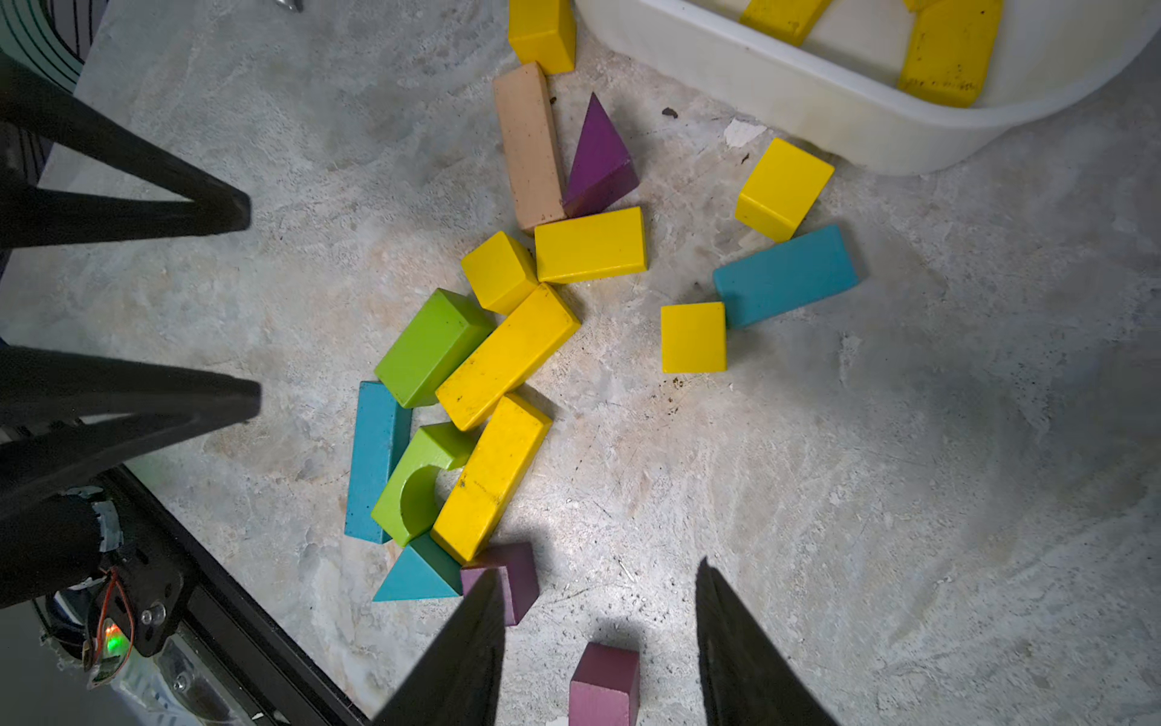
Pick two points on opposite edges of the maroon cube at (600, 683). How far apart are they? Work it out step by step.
Physical span: about 3.3 cm
Edges: (570, 683), (638, 685)
Apparent span = sqrt((638 - 570)^2 + (685 - 683)^2) = 68 px
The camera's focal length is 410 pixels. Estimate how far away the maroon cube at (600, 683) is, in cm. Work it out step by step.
Depth = focal length * physical span / apparent span = 410 * 3.3 / 68 = 19.9 cm
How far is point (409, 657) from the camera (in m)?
0.254
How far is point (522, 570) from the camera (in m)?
0.223
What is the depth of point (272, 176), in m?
0.302
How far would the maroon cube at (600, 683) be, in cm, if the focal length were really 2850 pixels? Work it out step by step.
Depth = focal length * physical span / apparent span = 2850 * 3.3 / 68 = 138.3 cm
